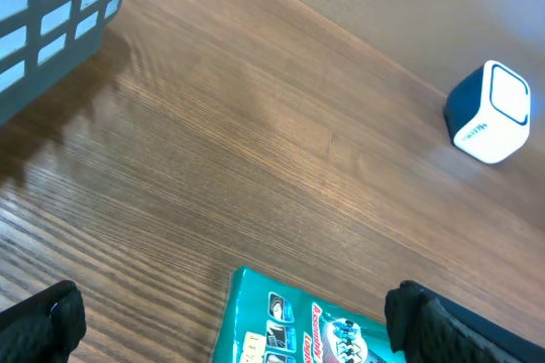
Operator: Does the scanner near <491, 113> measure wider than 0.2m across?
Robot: nope
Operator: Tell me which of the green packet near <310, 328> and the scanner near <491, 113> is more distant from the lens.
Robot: the scanner
